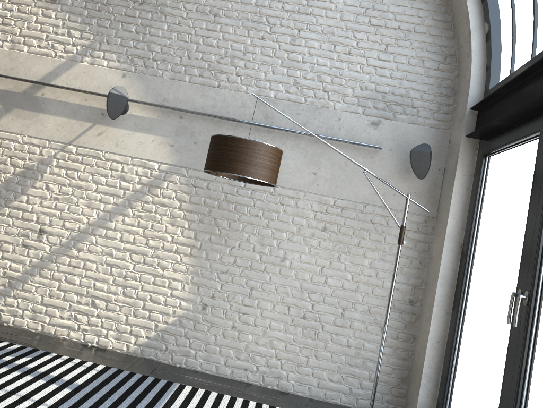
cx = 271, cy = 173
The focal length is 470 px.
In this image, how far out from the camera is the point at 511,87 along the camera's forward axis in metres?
3.23

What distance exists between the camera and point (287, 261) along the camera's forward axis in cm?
415

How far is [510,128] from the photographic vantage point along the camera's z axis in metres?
3.26

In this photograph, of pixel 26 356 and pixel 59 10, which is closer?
pixel 26 356

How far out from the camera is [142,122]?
172 inches

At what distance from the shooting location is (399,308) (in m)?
4.05

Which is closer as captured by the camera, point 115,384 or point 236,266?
point 115,384

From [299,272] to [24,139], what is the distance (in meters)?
2.86

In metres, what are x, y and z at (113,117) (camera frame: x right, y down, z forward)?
(-1.42, -0.51, 4.22)

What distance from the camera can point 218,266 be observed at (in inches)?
165

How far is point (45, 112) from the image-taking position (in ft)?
14.6

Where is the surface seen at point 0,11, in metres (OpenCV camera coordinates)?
(-2.66, -1.58, 4.60)

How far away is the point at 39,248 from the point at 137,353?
1.32 m

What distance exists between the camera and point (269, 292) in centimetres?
414

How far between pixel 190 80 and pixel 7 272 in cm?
243

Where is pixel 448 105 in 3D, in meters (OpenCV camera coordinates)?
(1.60, -0.61, 4.23)

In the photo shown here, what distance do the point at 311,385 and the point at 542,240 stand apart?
237cm

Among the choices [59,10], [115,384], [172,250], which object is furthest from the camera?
[59,10]

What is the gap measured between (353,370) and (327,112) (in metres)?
2.26

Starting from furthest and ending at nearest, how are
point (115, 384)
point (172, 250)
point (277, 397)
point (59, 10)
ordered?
point (59, 10), point (172, 250), point (277, 397), point (115, 384)

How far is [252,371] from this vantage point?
4.06 m

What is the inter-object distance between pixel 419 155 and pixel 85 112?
3.06 m

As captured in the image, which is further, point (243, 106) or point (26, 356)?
point (243, 106)
